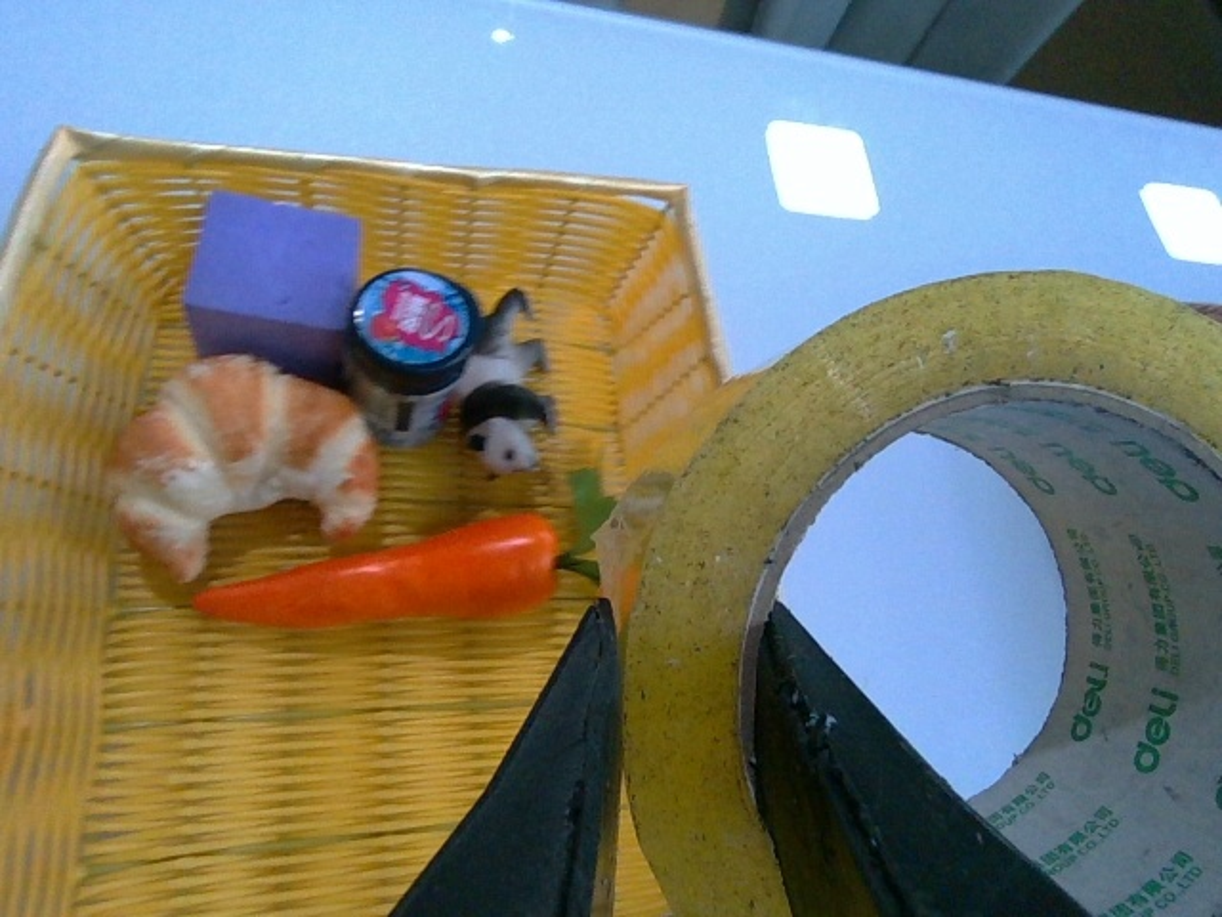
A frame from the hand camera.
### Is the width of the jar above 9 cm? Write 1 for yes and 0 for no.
0

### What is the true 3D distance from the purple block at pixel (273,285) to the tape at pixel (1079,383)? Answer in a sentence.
distance from the purple block at pixel (273,285) to the tape at pixel (1079,383) is roughly 28.5 cm

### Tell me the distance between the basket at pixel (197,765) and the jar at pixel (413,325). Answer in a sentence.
Taking depth into account, the basket at pixel (197,765) and the jar at pixel (413,325) are 18.0 cm apart.

